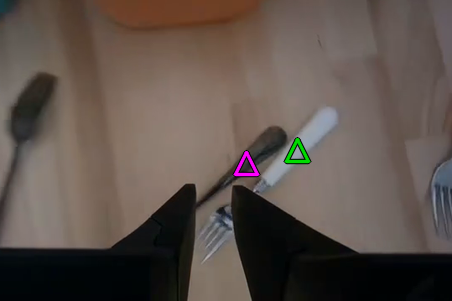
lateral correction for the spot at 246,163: Right: 3.5 centimetres
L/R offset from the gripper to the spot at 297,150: Right: 7.7 centimetres
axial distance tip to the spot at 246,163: 12.1 centimetres
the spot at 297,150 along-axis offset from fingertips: 12.0 centimetres
